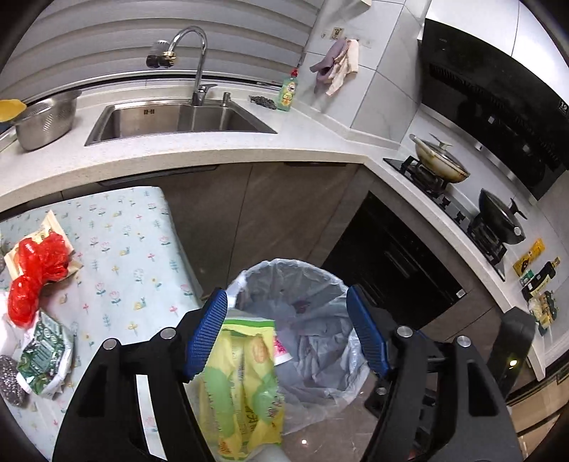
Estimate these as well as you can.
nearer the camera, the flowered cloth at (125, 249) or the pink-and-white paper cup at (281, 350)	the flowered cloth
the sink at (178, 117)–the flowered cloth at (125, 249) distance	71 cm
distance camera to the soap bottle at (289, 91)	88 cm
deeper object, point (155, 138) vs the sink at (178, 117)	the sink at (178, 117)
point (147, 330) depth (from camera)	21 cm
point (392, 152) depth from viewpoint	110 cm
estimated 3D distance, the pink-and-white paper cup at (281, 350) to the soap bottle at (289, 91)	103 cm
